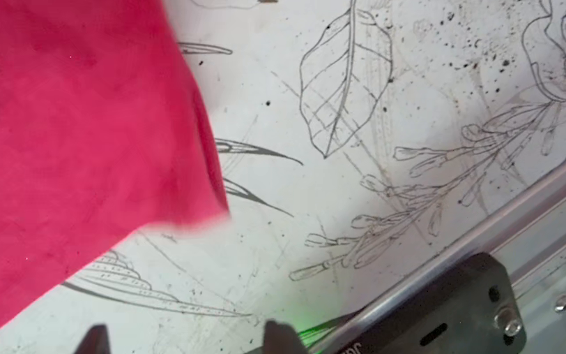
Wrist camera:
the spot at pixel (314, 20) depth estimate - 0.169 meters
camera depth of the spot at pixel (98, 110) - 0.147 meters
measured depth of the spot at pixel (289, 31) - 0.166 meters
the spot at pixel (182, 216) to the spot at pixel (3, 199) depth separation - 0.036 meters
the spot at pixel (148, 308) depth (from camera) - 0.196 meters
